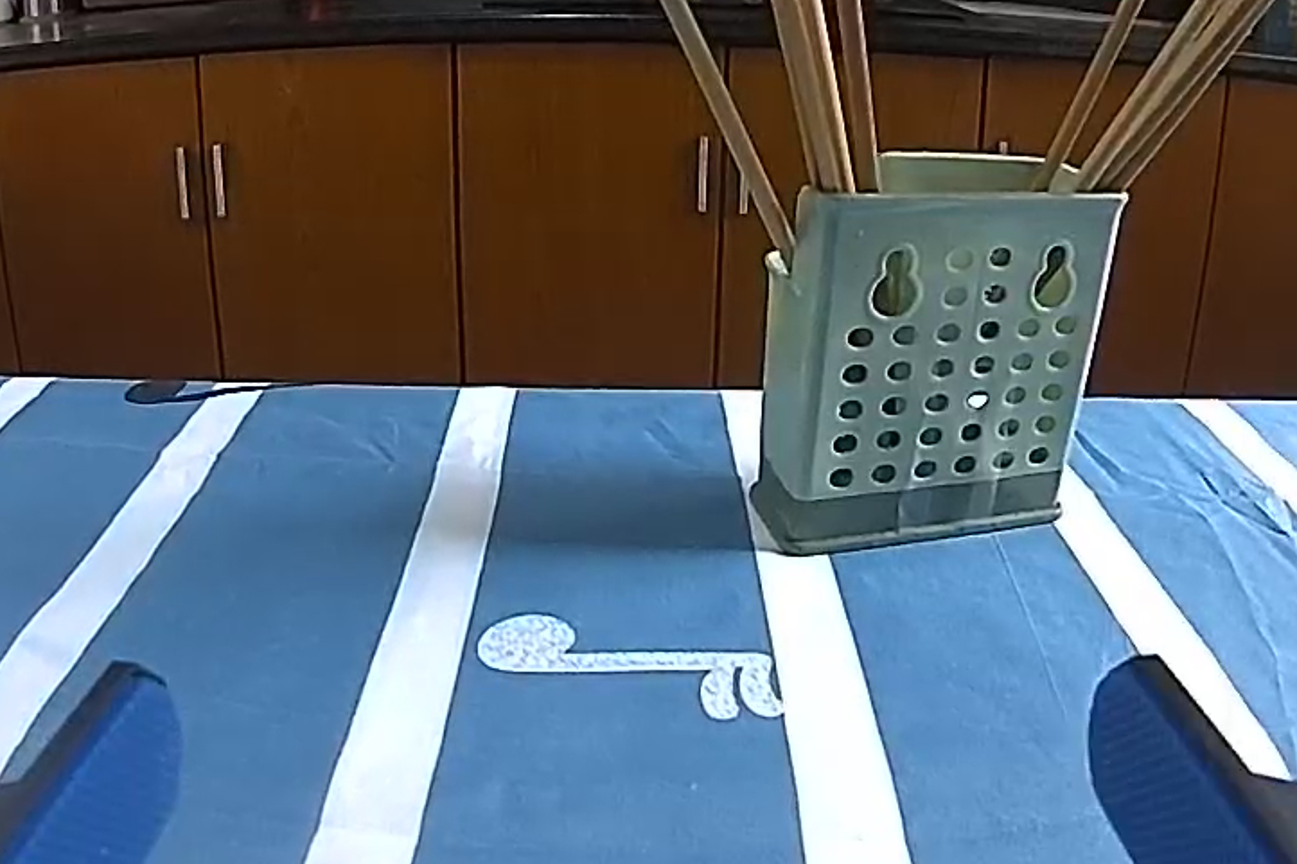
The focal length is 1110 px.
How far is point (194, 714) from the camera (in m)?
0.315
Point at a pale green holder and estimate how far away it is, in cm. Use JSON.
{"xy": [927, 311], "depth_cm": 39.3}
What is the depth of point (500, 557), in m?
0.415
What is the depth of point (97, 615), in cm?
36.1
